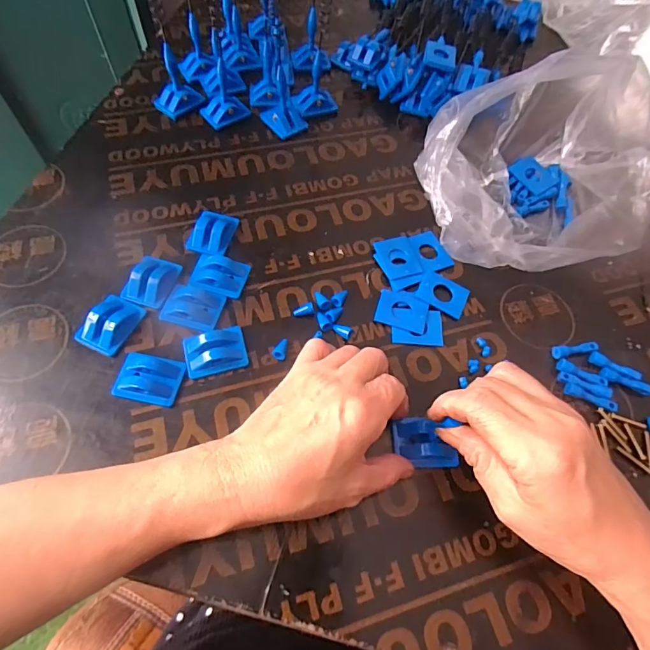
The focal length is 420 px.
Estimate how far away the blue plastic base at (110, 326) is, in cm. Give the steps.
Edges: (127, 300), (91, 349)
Real size ≈ 4.7 cm
Size in the image = √((127 − 91)² + (349 − 300)²) = 61 px
Distance = focal length × real size ÷ size in the image = 420 × 4.7 ÷ 61 = 32.4 cm
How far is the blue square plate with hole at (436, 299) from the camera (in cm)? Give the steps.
Edges: (419, 282), (465, 307)
Real size ≈ 4.4 cm
Size in the image = √((465 − 419)² + (307 − 282)²) = 52 px
Distance = focal length × real size ÷ size in the image = 420 × 4.4 ÷ 52 = 35.5 cm
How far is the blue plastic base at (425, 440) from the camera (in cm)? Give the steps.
Edges: (394, 451), (457, 452)
Real size ≈ 4.5 cm
Size in the image = √((457 − 394)² + (452 − 451)²) = 63 px
Distance = focal length × real size ÷ size in the image = 420 × 4.5 ÷ 63 = 30.0 cm
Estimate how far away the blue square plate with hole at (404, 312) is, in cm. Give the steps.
Edges: (377, 303), (427, 318)
Real size ≈ 4.3 cm
Size in the image = √((427 − 377)² + (318 − 303)²) = 52 px
Distance = focal length × real size ÷ size in the image = 420 × 4.3 ÷ 52 = 34.7 cm
